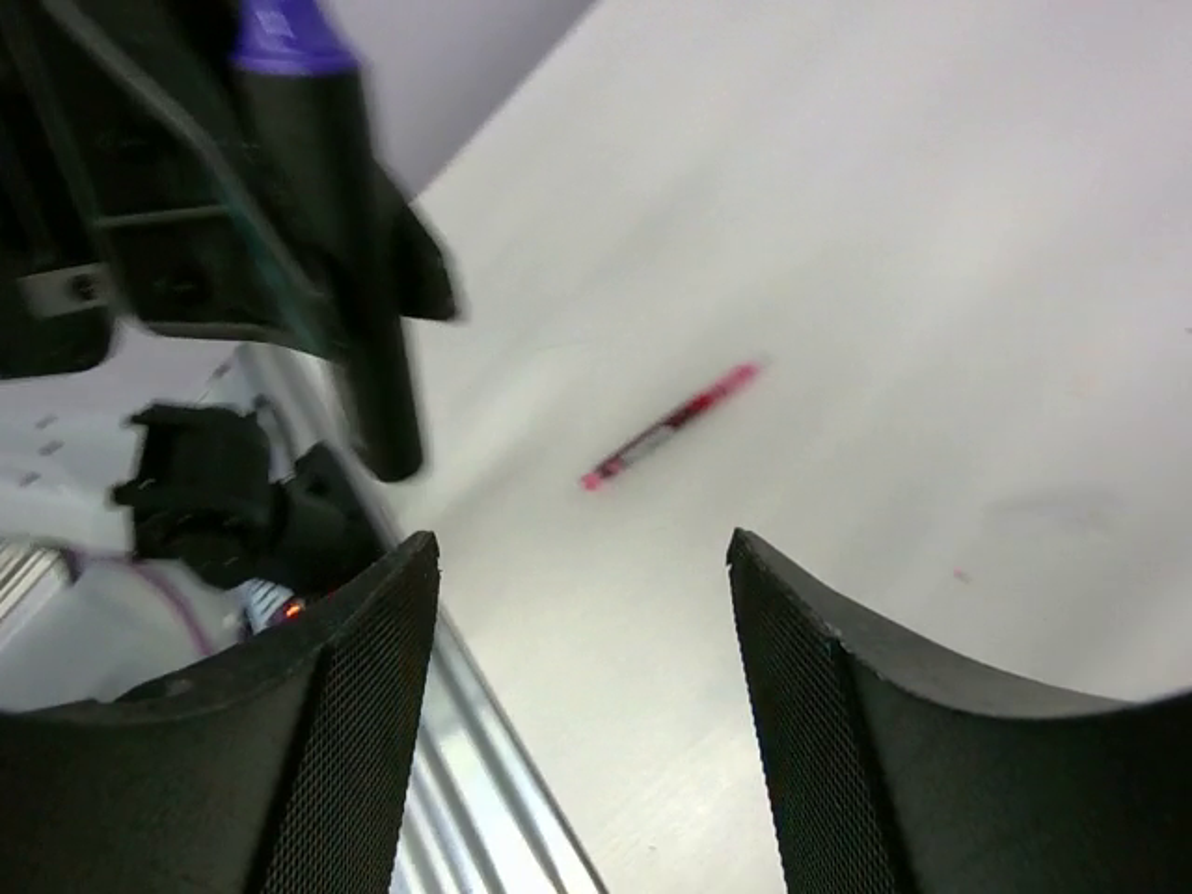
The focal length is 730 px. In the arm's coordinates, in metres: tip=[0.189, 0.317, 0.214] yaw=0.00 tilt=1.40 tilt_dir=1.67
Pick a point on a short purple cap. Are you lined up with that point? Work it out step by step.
Short purple cap: pixel (287, 36)
Going straight down, the gripper lands at: (825, 705)
Offset right in the picture ≈ 0.004 m
Offset up in the picture ≈ 0.045 m
Picture right, in the arm's axes = (cos(yaw), sin(yaw)) = (cos(0.00), sin(0.00)) = (1.000, 0.000)
Picture up, in the arm's axes = (-sin(yaw), cos(yaw)) = (0.000, 1.000)
Move = offset right * picture right + offset up * picture up = 0.004 * (1.000, 0.000) + 0.045 * (0.000, 1.000) = (0.004, 0.045) m
New position = tip + move = (0.189, 0.317) + (0.004, 0.045) = (0.193, 0.362) m
Distance to move = sqrt(0.004^2 + 0.045^2) = 0.045 m
Lined up (within 0.02 m)? 0.045 >= 0.02, so no
